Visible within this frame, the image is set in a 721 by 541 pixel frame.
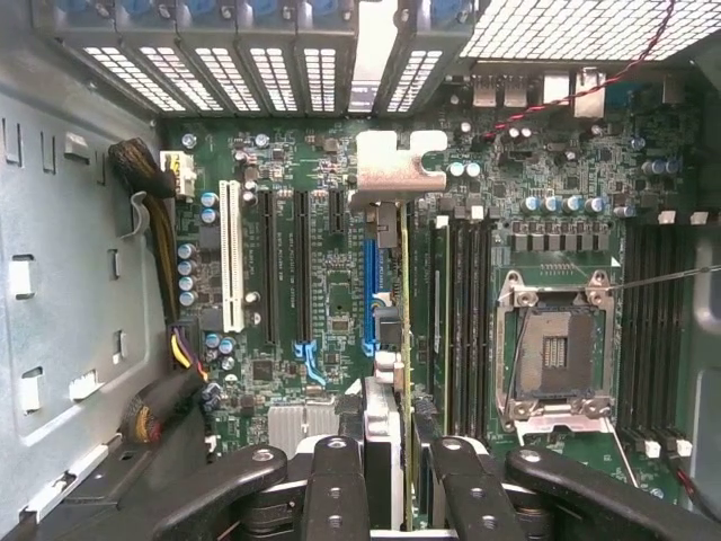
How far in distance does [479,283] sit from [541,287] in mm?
38

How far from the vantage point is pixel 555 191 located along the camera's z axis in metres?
0.271

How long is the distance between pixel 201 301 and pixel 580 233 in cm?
23.4

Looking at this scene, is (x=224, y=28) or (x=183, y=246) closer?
(x=224, y=28)

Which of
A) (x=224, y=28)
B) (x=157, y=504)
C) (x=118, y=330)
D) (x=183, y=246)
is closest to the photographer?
(x=157, y=504)

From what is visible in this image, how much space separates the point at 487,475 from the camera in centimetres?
9.1

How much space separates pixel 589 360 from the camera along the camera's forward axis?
0.279 meters

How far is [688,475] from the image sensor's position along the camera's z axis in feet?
0.940

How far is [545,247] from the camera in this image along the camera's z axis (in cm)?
26.8

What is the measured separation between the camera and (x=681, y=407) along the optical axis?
0.285 metres

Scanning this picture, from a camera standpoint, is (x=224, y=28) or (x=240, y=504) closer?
(x=240, y=504)

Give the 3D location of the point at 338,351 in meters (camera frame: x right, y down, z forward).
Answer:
(-0.013, 0.046, 0.272)

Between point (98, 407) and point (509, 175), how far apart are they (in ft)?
0.812

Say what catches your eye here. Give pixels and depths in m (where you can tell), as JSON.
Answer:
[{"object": "motherboard", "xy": [293, 169], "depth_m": 0.261}, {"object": "gpu", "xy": [386, 327]}]

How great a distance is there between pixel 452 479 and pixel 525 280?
20.7 cm

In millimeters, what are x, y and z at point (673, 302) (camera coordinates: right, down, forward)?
(198, 17, 277)

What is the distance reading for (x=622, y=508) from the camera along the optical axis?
0.081 meters

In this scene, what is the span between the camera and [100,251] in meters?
0.192
